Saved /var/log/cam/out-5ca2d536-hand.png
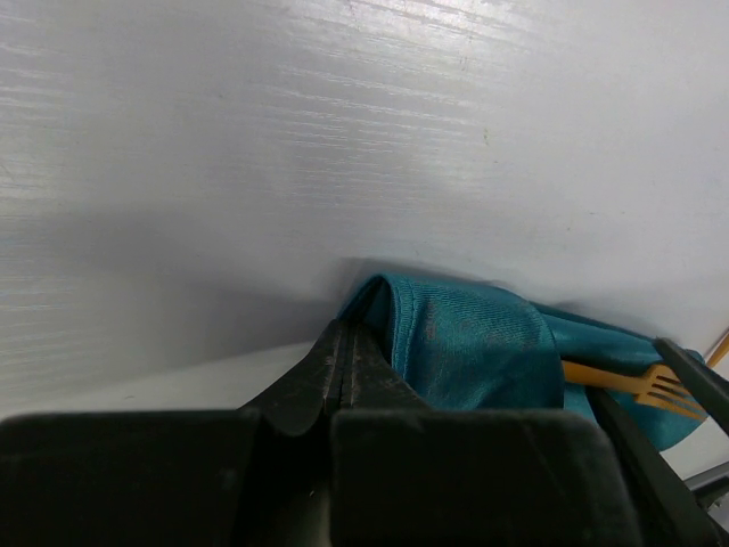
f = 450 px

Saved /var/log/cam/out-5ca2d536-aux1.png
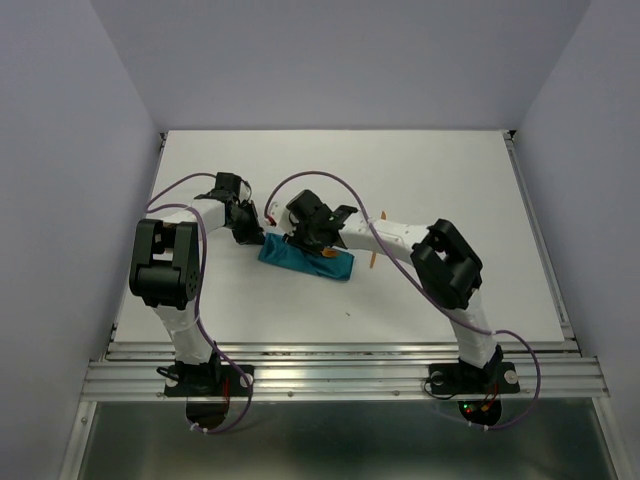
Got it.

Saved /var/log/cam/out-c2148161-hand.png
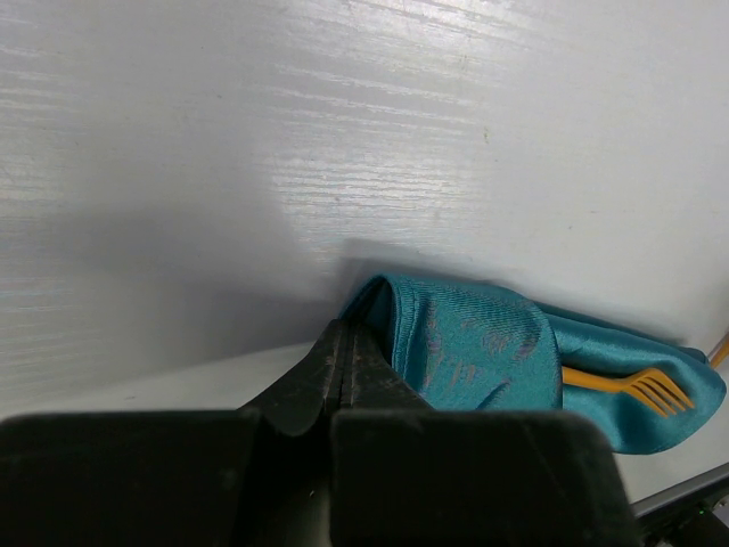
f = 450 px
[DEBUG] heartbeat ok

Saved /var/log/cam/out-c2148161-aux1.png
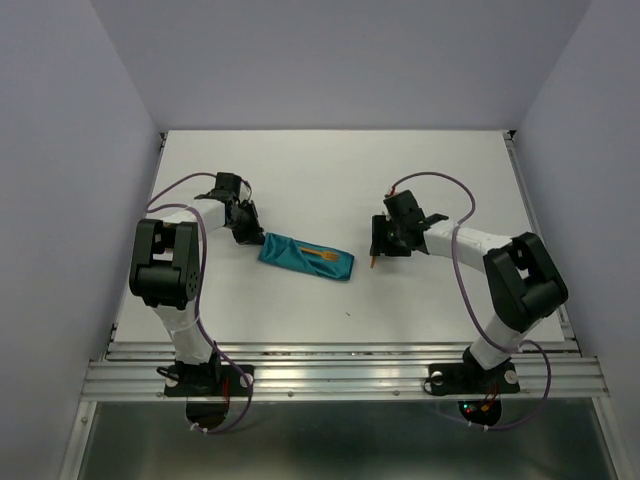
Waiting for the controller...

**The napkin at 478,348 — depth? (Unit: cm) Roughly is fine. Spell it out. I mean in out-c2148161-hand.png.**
Sixteen centimetres

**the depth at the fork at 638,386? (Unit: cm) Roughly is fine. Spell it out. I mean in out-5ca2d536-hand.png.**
Twenty-one centimetres

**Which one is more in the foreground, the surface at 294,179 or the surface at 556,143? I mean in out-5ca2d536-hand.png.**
The surface at 294,179

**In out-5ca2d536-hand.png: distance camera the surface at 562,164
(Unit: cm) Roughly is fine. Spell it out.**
Fifteen centimetres

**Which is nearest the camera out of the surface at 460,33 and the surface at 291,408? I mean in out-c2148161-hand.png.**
The surface at 291,408

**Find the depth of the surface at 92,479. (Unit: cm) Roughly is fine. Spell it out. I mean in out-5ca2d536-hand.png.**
Three centimetres

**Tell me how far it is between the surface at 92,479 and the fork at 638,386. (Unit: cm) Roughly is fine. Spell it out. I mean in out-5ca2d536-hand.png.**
Twenty-four centimetres

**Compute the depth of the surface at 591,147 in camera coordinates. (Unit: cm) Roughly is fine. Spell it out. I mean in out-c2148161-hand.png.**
Fifteen centimetres

